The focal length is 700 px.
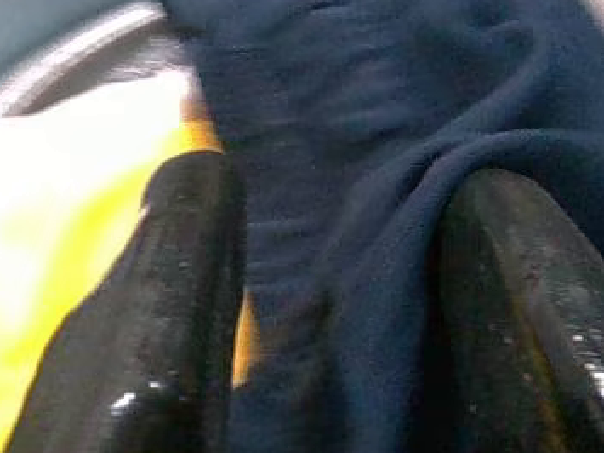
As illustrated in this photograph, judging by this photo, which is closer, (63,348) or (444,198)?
(63,348)

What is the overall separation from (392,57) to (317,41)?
25 mm

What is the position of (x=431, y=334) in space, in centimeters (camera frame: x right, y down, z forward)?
(1.7, 1.4, 9.1)

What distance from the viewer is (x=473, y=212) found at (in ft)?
0.27

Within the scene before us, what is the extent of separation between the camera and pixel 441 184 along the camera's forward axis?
0.09 meters

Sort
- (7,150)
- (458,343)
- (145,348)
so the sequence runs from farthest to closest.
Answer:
(7,150)
(458,343)
(145,348)

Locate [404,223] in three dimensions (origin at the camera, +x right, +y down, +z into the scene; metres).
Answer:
(0.013, 0.000, 0.092)

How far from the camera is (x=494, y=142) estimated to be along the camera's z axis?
0.305 feet

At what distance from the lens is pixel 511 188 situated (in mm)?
83

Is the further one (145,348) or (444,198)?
(444,198)

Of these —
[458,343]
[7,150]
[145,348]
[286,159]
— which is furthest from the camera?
[7,150]

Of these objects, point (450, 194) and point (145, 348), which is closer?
point (145, 348)

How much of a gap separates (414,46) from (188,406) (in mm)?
142

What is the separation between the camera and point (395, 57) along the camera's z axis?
0.18 meters

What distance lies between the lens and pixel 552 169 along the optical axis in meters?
0.10

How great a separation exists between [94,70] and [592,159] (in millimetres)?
227

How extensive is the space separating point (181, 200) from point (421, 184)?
3.3 centimetres

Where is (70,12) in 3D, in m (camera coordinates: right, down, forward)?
(-0.104, -0.096, 0.303)

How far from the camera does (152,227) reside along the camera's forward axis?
75 millimetres

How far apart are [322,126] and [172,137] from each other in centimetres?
5.6

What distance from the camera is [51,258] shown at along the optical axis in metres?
0.20

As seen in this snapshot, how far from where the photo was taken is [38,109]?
268 mm

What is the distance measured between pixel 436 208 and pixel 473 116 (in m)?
0.05
